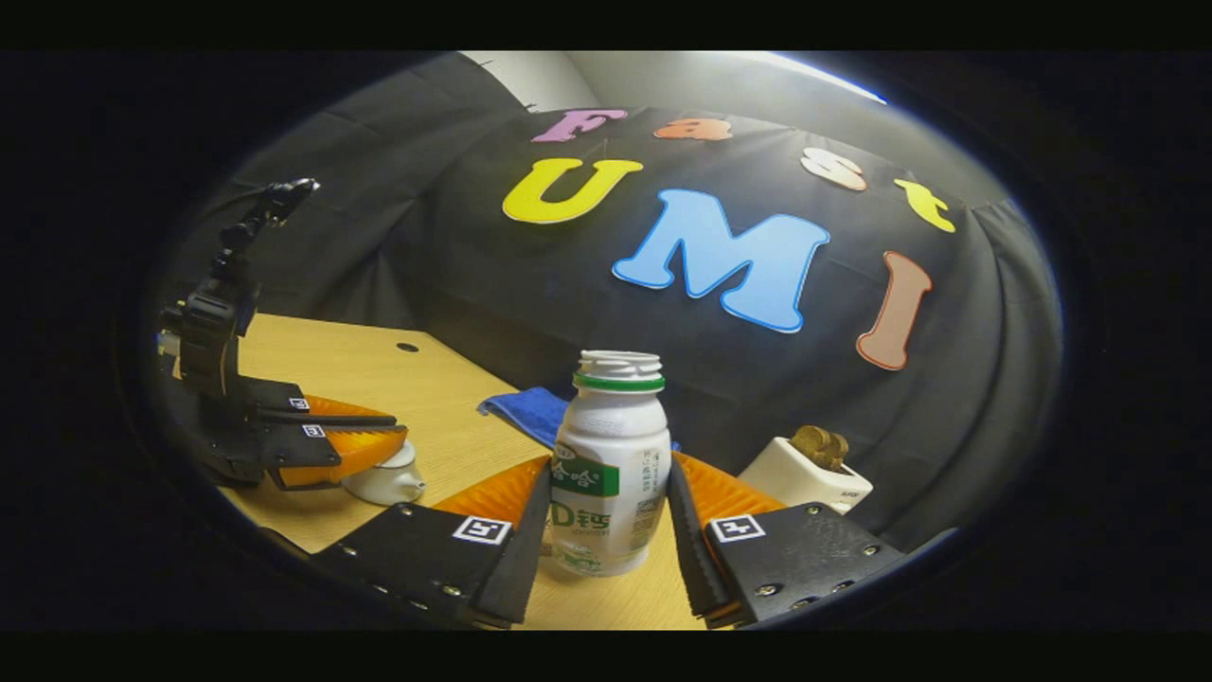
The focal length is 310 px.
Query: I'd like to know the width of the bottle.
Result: ~51 millimetres
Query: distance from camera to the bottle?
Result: ~117 millimetres
